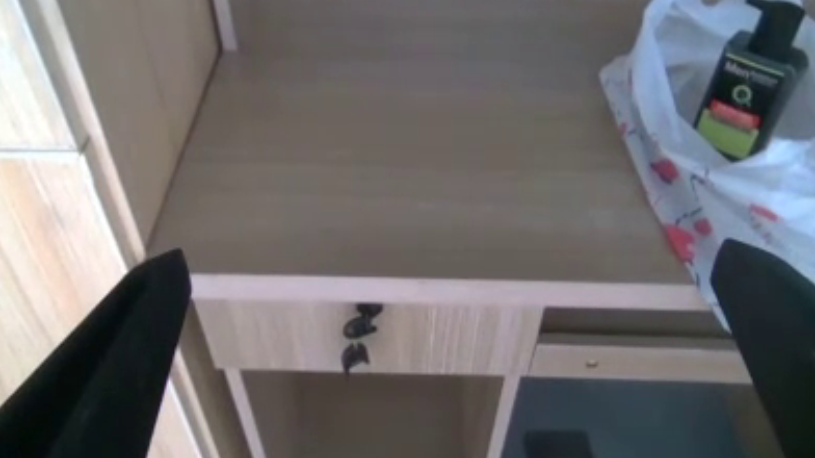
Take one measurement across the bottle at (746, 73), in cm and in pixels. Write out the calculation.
Physical size ~ 5.6 cm
Opposite edges: (720, 62), (788, 93)
Size in the image = sqrt((788 - 720)**2 + (93 - 62)**2) = 75 px
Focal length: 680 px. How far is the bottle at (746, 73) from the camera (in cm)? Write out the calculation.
Depth = focal length * physical size / size in the image = 680 * 5.6 / 75 = 50.8 cm
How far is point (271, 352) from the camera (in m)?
0.56
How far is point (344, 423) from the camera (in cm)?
99.1
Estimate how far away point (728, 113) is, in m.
0.55
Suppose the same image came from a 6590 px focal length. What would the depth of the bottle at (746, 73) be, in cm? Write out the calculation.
Depth = focal length * physical size / size in the image = 6590 * 5.6 / 75 = 492.1 cm
